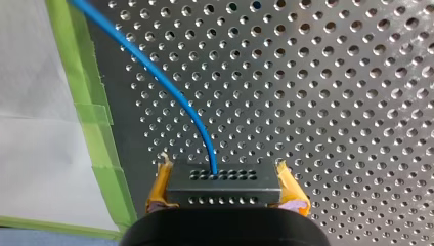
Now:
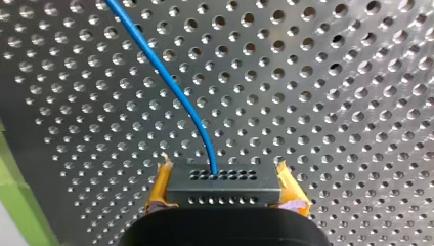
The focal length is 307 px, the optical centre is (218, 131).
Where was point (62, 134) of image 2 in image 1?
[159, 131]
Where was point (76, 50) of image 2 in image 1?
[183, 67]
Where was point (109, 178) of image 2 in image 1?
hidden
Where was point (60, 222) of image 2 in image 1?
[142, 202]
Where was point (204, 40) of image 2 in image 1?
[288, 64]
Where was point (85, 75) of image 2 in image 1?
[187, 86]
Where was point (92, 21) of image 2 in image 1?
[201, 45]
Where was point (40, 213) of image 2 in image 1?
[127, 193]
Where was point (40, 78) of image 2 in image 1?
[150, 86]
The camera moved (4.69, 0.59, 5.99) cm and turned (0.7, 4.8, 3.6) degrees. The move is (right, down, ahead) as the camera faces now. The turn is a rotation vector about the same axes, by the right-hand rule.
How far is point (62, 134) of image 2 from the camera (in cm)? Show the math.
Same point in image 1: (159, 131)
Lens distortion: small
With the camera's turn undone = (159, 131) rotated by (-0.7, -4.8, -3.6) degrees = (132, 139)
Disparity in x = 132 - 62 = 70 px
Pixels from centre = 132 - 218 = -86 px
Depth = (focal length · move right - pixels from centre · move ahead) / disparity = (307 · 4.69 - (-86) · 5.99) / 70 = (1439.83 - (-515.14)) / 70 = 1954.97 / 70 = 27.9 cm
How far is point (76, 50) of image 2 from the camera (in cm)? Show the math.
Same point in image 1: (183, 67)
Lens distortion: small
With the camera's turn undone = (183, 67) rotated by (-0.7, -4.8, -3.6) degrees = (153, 73)
Disparity in x = 153 - 76 = 77 px
Pixels from centre = 153 - 218 = -65 px
Depth = (focal length · move right - pixels from centre · move ahead) / disparity = (307 · 4.69 - (-65) · 5.99) / 77 = (1439.83 - (-389.35)) / 77 = 1829.18 / 77 = 23.8 cm
